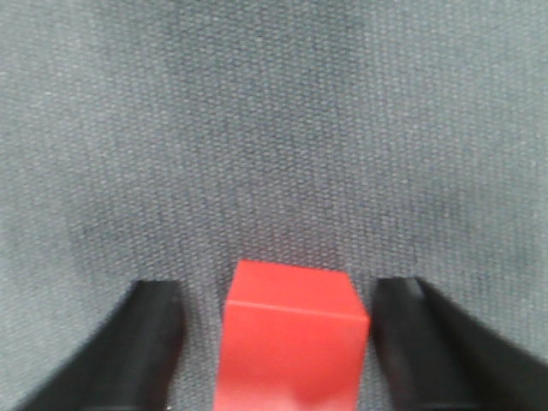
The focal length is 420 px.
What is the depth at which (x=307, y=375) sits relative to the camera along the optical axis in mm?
97

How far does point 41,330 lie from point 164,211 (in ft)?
0.170

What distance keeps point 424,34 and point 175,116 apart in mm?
72

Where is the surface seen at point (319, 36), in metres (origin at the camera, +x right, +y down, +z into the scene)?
(0.012, -0.042, 0.117)

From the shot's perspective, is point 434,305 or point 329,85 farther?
point 329,85

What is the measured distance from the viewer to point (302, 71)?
0.386ft

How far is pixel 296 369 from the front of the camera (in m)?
0.097

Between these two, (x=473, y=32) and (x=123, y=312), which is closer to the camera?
(x=123, y=312)

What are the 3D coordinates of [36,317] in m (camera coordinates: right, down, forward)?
(-0.071, 0.037, 0.126)

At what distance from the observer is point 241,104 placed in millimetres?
118

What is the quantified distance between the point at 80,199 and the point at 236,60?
59mm

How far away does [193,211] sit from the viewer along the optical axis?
0.122 metres

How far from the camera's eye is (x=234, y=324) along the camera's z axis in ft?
0.318

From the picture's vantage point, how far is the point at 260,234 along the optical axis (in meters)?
0.123

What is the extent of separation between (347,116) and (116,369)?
84mm

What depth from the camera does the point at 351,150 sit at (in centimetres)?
12.1

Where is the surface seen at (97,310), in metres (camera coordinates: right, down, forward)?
(-0.053, 0.035, 0.126)

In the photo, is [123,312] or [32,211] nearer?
[123,312]

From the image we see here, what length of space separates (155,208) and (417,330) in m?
0.076

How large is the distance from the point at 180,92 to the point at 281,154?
33 millimetres

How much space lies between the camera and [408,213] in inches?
4.86
